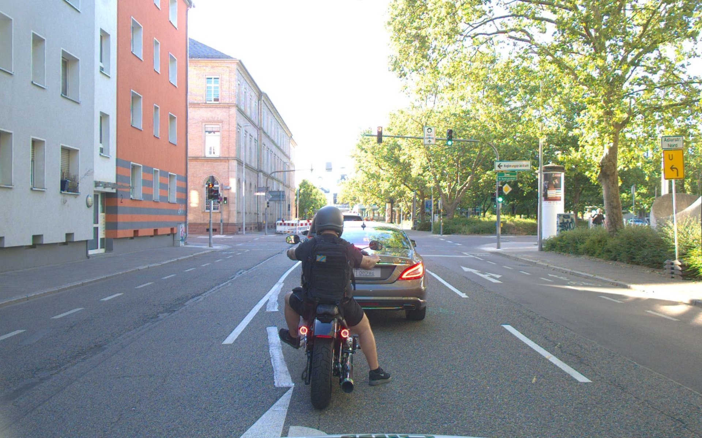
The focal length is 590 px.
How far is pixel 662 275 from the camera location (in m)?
15.7

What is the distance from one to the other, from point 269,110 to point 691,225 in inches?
2156

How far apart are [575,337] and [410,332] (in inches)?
85.0

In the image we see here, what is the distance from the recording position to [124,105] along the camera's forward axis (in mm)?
22375

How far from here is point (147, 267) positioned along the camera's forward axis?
18202 mm

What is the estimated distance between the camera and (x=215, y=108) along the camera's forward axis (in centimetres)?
4819

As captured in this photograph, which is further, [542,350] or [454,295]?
[454,295]

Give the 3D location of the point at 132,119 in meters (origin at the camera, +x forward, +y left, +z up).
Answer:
(24.03, 9.14, 3.74)

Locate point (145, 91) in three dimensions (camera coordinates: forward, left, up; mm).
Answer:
(24772, 8874, 4975)

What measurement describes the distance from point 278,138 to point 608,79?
61.4m

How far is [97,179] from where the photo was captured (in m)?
20.1

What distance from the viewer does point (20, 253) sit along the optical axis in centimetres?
1563

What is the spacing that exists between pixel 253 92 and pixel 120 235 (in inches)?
1462

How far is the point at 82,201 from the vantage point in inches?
742

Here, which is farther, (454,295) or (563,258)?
(563,258)

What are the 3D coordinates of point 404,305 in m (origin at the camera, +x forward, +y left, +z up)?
(7.97, -0.65, -1.16)

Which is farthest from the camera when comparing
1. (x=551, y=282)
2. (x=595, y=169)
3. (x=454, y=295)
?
(x=595, y=169)

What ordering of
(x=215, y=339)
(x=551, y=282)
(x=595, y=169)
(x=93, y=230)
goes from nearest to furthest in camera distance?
1. (x=215, y=339)
2. (x=551, y=282)
3. (x=93, y=230)
4. (x=595, y=169)

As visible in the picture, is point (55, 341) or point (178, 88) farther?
point (178, 88)

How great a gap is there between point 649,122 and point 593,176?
4.23 m

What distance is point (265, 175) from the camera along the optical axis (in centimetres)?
6355

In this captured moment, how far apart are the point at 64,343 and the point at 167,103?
22223mm

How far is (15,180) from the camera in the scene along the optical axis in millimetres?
15034
